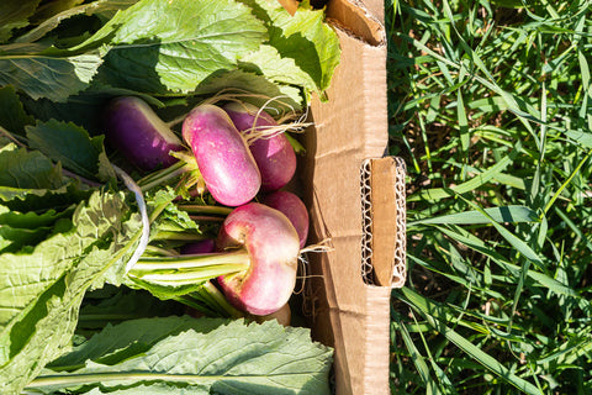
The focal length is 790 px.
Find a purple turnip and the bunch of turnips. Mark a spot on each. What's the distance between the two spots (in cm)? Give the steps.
Purple turnip: pixel (264, 258), depth ≈ 54.1 cm
Bunch of turnips: pixel (232, 185), depth ≈ 52.9 cm
Difference across the image ≈ 5.4 cm
Depth difference = 54.1 − 52.9 = 1.2 cm
Total distance = √(difference across the image² + depth difference²) = √(5.4² + 1.2²) = 5.5 cm
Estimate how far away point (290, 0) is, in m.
0.533
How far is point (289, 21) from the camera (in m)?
0.542
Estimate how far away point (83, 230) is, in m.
0.427
